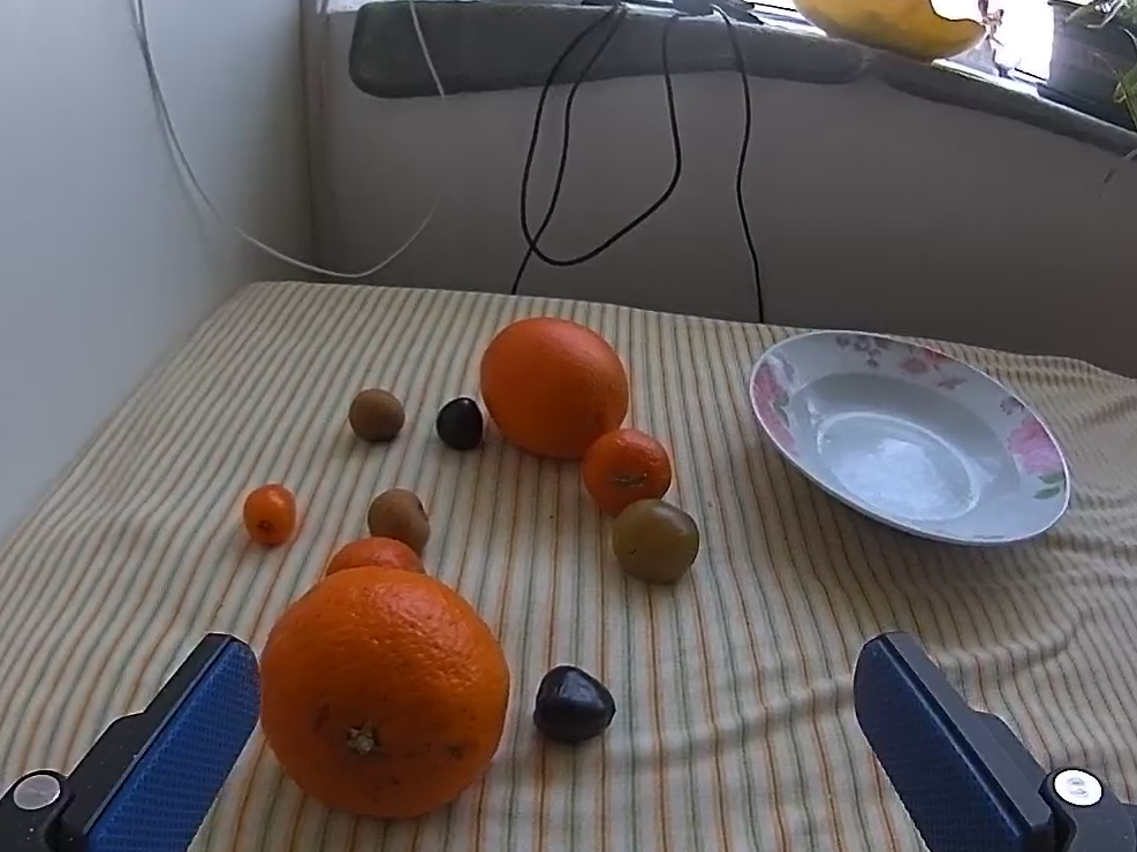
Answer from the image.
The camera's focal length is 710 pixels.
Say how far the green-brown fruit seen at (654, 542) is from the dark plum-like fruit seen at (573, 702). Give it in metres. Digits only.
0.079
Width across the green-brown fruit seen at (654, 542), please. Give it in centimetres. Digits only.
3.4
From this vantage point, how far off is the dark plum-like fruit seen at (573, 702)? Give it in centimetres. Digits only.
20.6
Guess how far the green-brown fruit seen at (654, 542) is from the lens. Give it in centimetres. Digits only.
26.5
